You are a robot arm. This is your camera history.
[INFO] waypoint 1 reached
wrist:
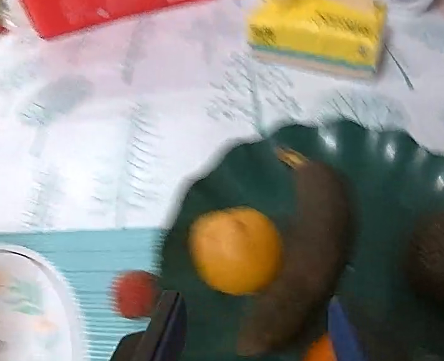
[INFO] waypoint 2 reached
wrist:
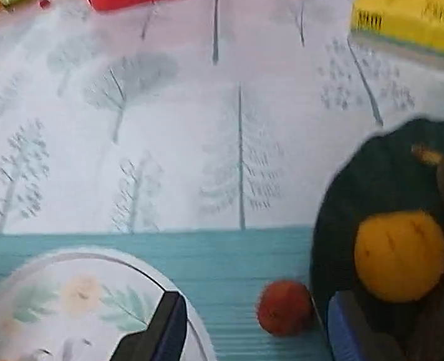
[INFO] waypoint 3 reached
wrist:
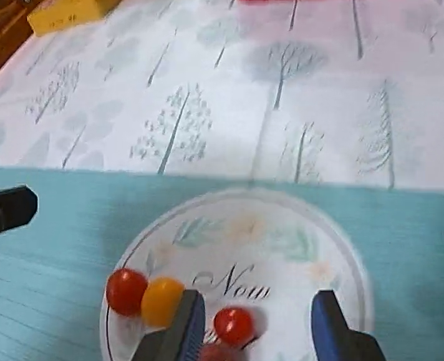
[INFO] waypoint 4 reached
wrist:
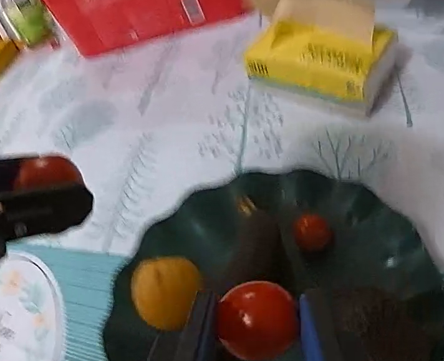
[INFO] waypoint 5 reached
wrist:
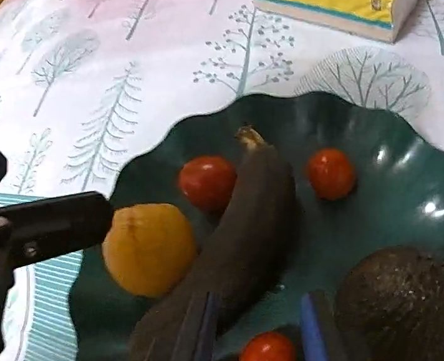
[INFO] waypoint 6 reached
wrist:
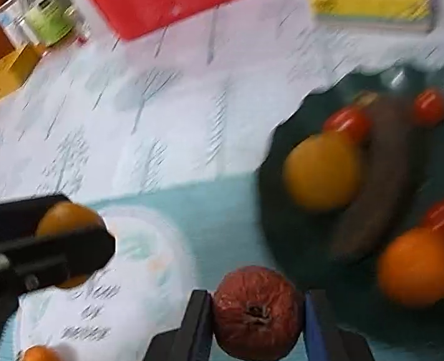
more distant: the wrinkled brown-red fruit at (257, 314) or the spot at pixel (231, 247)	spot at pixel (231, 247)
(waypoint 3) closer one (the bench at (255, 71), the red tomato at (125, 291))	red tomato
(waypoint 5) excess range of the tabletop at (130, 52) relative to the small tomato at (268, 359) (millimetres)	196
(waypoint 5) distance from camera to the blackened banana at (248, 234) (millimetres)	186
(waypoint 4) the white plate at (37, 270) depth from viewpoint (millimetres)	350
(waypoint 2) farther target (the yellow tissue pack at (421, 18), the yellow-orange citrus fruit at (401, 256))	yellow tissue pack
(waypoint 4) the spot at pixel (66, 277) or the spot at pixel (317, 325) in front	spot at pixel (317, 325)
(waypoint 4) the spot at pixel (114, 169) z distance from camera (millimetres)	398
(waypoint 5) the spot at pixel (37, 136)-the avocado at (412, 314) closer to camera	avocado at (412, 314)
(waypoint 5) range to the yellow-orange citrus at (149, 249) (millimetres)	184
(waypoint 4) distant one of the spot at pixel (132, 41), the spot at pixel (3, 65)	spot at pixel (3, 65)
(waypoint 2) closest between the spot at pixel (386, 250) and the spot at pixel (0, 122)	spot at pixel (386, 250)
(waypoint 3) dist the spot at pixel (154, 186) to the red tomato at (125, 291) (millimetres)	114
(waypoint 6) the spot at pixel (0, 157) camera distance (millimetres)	537
